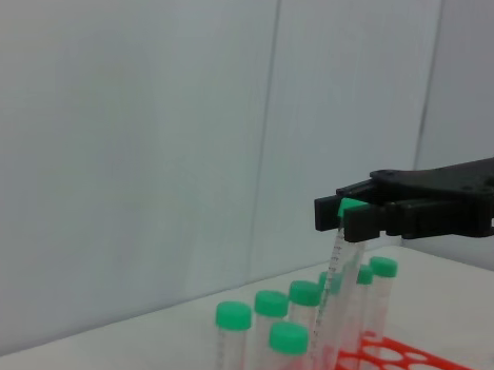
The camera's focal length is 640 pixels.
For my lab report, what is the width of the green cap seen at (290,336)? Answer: 2.0 centimetres
